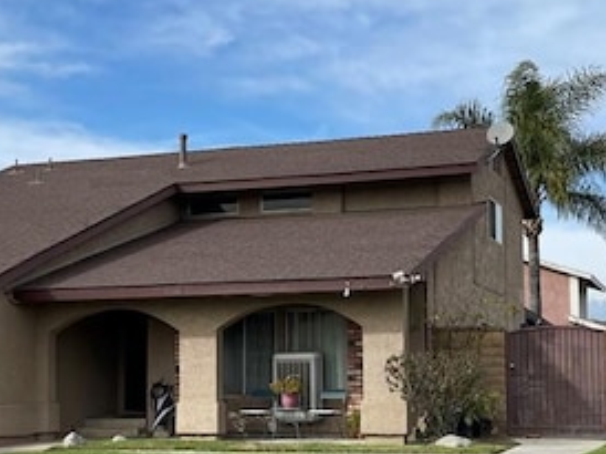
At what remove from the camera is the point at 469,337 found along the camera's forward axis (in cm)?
1794

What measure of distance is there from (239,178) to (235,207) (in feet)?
2.63

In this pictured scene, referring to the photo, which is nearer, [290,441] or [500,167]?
[290,441]

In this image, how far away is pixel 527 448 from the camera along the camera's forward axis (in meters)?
15.2

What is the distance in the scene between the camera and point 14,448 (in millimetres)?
17028

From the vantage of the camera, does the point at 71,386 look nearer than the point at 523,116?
Yes

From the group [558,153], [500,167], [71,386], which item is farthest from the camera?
[558,153]

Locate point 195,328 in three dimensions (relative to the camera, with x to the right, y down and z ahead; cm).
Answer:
(-196, 188, 1819)

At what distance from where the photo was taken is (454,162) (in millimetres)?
20713

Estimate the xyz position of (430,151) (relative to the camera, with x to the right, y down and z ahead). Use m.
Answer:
(2.89, -1.68, 22.43)

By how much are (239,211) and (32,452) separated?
883cm

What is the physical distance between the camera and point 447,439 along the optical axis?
15633 mm

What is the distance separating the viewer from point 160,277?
60.2 ft

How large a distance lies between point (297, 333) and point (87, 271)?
4266 millimetres

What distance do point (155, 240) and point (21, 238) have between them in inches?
108

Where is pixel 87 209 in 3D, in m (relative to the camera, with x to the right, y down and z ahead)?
(-4.80, -0.36, 22.60)

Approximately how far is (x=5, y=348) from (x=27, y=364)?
689mm

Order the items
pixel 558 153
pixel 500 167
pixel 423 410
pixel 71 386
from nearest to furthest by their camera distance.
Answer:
pixel 423 410 < pixel 71 386 < pixel 500 167 < pixel 558 153

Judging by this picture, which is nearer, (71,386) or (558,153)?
(71,386)

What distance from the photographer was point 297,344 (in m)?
18.8

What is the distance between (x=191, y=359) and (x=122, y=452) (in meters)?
3.38

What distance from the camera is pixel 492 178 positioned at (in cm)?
2294

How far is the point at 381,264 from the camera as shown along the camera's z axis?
56.2 feet
